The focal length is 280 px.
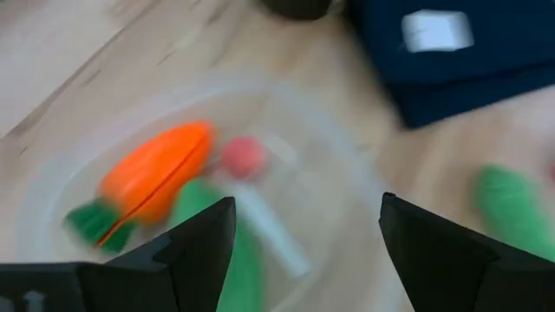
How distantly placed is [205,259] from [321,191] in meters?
0.133

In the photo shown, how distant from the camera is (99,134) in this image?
0.643 ft

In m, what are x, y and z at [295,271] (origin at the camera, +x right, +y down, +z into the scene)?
(0.010, 0.072, 0.178)

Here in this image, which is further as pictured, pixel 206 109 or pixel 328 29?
pixel 328 29

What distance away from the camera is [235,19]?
0.240 meters

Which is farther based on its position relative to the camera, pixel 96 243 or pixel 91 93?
pixel 91 93

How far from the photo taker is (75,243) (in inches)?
6.81

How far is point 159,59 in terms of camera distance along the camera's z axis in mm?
220

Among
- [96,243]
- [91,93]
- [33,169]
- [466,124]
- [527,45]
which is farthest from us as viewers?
[527,45]

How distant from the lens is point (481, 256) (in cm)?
6.0

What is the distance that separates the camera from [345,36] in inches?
9.72

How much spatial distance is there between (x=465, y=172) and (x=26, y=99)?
330 mm

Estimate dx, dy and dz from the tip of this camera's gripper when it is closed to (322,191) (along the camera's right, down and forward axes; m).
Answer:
(0.020, 0.004, 0.090)

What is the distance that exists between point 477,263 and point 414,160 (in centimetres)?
17.1

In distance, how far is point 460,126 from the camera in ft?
0.756

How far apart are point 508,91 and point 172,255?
11.77 inches

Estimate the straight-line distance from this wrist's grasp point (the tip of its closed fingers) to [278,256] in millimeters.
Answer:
83

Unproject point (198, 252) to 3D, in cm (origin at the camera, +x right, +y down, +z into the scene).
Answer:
(-2.1, 2.4, 7.1)

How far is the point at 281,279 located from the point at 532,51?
298 mm

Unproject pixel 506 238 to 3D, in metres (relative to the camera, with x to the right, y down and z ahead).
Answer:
(0.154, 0.054, 0.188)

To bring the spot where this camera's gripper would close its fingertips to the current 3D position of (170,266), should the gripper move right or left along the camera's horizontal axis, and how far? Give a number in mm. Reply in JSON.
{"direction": "left", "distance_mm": 33}

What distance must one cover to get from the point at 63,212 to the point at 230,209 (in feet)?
0.484

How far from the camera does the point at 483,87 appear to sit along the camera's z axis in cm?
24.0

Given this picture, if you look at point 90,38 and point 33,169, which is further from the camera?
point 90,38

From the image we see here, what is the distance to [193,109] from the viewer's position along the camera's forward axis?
209 millimetres

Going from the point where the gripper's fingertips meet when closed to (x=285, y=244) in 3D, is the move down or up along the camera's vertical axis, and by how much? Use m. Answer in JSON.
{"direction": "down", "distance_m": 0.037}

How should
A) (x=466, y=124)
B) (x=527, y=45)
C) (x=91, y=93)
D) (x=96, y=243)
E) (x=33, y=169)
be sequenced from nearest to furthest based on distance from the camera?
1. (x=96, y=243)
2. (x=33, y=169)
3. (x=91, y=93)
4. (x=466, y=124)
5. (x=527, y=45)
